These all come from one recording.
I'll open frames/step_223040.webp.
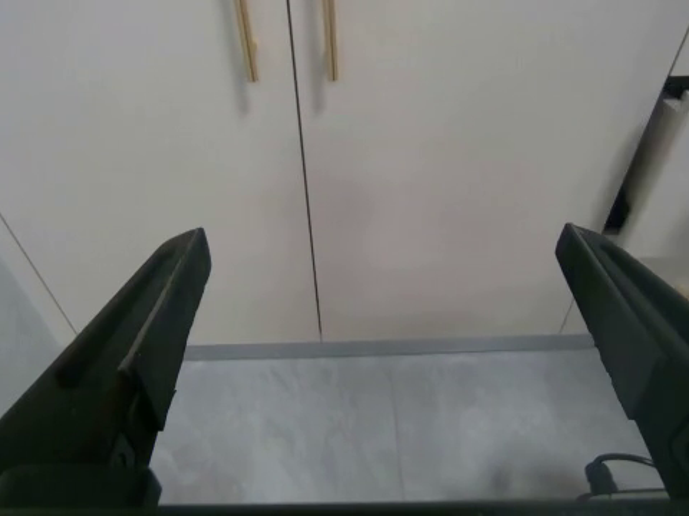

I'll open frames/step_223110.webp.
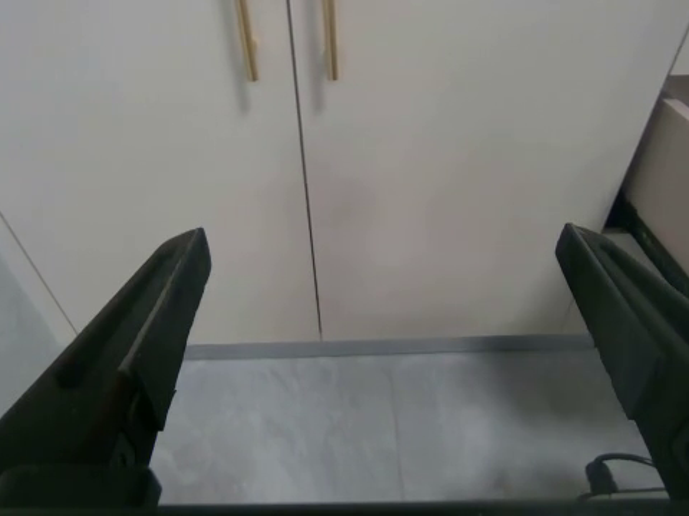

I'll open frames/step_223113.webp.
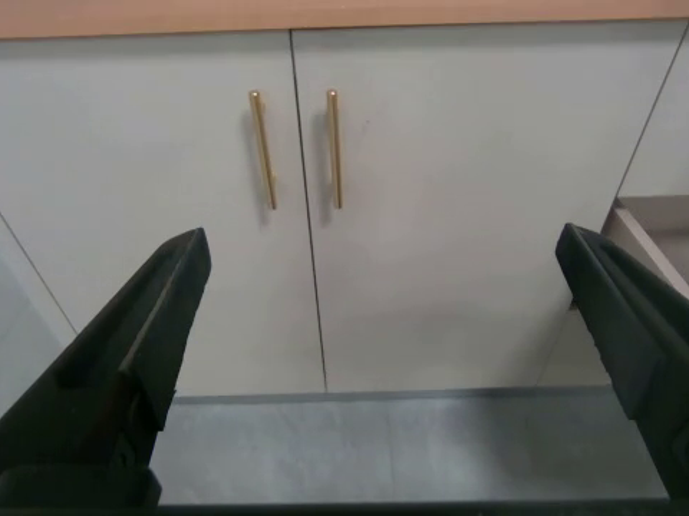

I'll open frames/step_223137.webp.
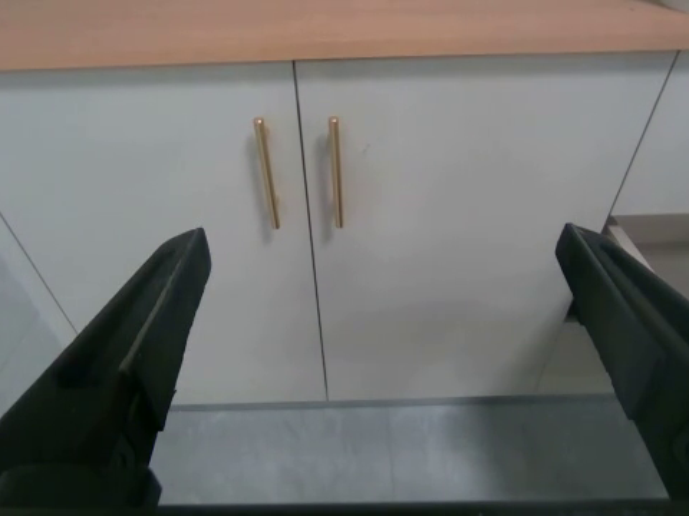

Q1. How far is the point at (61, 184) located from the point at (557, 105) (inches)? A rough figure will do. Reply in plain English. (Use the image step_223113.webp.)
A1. Roughly 23 in.

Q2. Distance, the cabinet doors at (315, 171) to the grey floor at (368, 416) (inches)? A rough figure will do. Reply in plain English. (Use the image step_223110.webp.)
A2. Roughly 17 in in a straight line.

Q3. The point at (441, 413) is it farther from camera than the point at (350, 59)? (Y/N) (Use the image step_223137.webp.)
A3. Y.

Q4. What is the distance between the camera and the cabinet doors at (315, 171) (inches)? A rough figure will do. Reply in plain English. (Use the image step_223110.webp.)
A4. I'd estimate 22 in.

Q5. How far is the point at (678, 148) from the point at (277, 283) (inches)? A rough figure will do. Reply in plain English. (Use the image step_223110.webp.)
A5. Estimated: 21 in.

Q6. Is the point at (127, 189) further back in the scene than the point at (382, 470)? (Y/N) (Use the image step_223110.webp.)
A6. N.

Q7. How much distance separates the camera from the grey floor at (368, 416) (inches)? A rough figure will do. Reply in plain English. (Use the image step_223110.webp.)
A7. Roughly 30 in.

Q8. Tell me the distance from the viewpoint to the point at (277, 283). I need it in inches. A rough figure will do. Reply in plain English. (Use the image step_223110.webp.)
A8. About 27 in from the camera.

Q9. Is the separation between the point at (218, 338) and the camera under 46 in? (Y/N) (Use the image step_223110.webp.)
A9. Y.

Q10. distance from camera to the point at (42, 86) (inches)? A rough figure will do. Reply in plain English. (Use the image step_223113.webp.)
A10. Maybe 19 in.

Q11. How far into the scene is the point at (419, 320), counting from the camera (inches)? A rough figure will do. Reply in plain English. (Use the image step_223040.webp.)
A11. The depth is 29 in.

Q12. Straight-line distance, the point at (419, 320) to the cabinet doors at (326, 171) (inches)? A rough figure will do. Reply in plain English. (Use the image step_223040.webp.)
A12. The distance is about 12 in.

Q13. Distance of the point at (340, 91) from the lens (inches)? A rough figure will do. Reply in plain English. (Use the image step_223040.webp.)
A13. Its depth is about 20 in.

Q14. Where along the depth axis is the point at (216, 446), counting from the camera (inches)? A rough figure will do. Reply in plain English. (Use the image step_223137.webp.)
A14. I'd say 36 in.

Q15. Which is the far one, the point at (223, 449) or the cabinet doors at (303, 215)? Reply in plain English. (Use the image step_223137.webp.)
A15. It's the point at (223, 449).

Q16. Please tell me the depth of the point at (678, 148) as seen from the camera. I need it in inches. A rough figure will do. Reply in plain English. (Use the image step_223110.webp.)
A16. Roughly 20 in.

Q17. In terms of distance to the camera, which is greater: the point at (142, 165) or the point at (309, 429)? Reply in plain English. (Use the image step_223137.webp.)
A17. It's the point at (309, 429).

